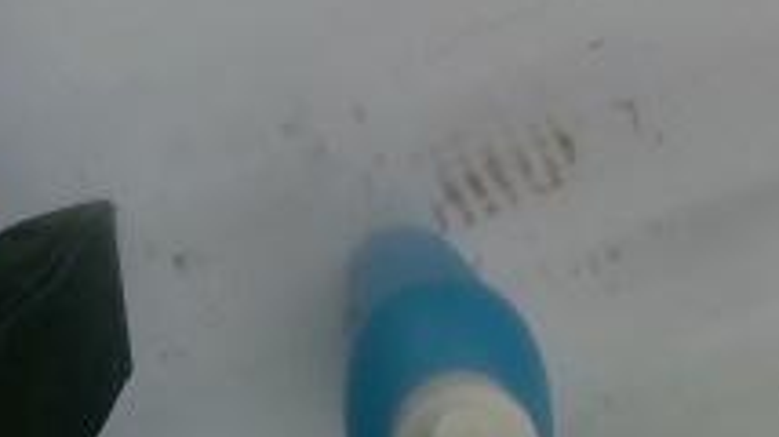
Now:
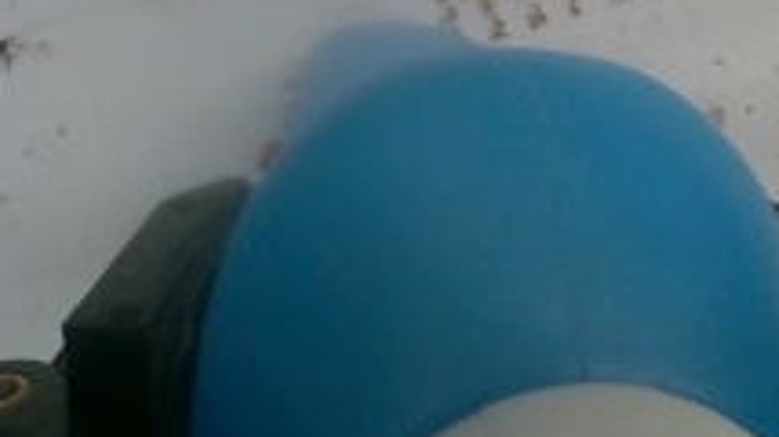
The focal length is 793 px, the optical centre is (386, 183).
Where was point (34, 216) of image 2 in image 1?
[201, 360]
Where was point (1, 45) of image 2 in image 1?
[177, 261]
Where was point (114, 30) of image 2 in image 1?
[242, 244]
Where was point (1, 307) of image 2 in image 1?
[183, 420]
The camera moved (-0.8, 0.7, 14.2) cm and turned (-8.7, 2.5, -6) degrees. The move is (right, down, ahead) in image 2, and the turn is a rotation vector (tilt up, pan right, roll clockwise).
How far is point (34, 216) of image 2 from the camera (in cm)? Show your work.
Match in image 1: (201, 360)
Lens distortion: small
Without the rotation = (201, 360) rotated by (8.7, -2.5, 6) degrees = (157, 217)
Shift in x = 157 - 34 = 123 px
Pixels from centre = 157 - 386 = -229 px
Depth = (focal length * move right - pixels from centre * move ahead) / shift = (793 * (-0.8) - (-229) * 14.2) / 123 = (-634.4 - (-3251.8)) / 123 = 2617.4 / 123 = 21.3 cm
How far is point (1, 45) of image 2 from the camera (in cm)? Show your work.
Match in image 1: (177, 261)
Lens distortion: small
Without the rotation = (177, 261) rotated by (8.7, -2.5, 6) degrees = (139, 116)
Shift in x = 139 - 1 = 138 px
Pixels from centre = 139 - 386 = -247 px
Depth = (focal length * move right - pixels from centre * move ahead) / shift = (793 * (-0.8) - (-247) * 14.2) / 138 = (-634.4 - (-3507.4)) / 138 = 2873 / 138 = 20.8 cm
